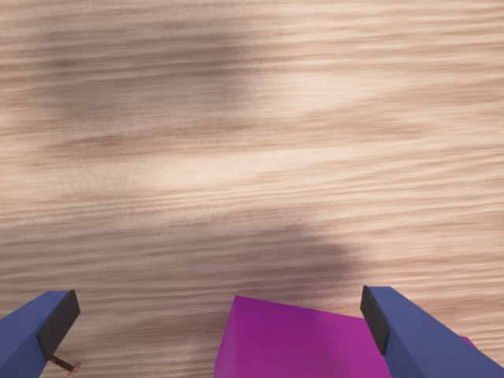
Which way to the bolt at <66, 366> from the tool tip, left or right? left
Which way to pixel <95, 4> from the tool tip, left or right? left
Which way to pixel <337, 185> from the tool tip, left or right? right
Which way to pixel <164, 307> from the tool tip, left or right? left
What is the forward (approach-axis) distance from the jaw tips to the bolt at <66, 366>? ~25 mm
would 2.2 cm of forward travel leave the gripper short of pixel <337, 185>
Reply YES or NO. YES
